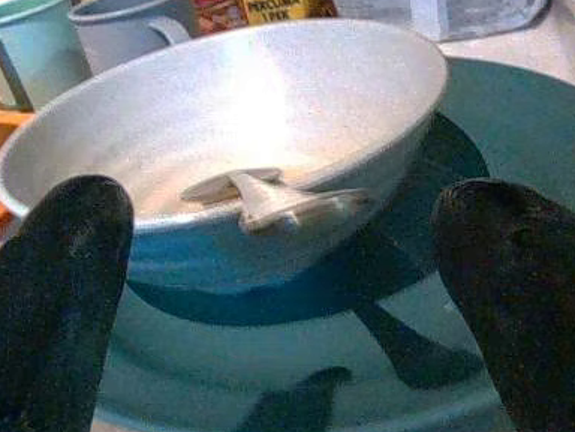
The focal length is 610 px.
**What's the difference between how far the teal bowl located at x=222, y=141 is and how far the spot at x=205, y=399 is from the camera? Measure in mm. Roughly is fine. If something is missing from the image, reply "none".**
105 millimetres

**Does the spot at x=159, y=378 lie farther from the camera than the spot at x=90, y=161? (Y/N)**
N

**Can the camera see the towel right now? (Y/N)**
N

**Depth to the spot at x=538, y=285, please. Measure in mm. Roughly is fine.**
77 millimetres

